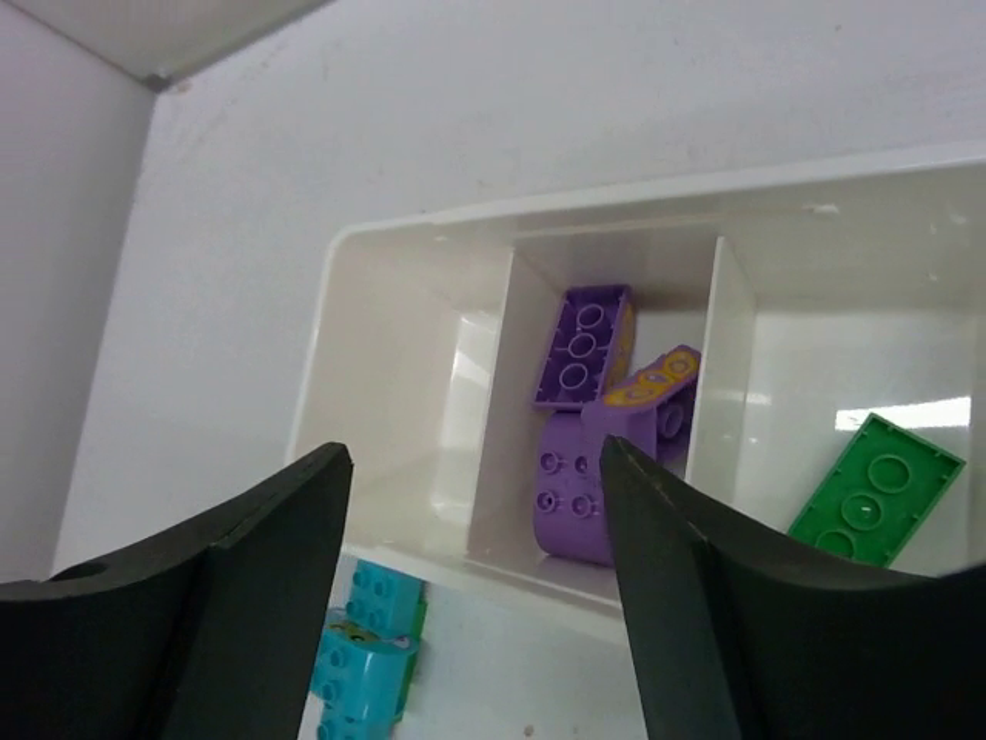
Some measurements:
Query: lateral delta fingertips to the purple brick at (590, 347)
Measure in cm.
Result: 4.8 centimetres right.
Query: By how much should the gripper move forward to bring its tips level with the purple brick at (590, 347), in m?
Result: Approximately 0.103 metres.
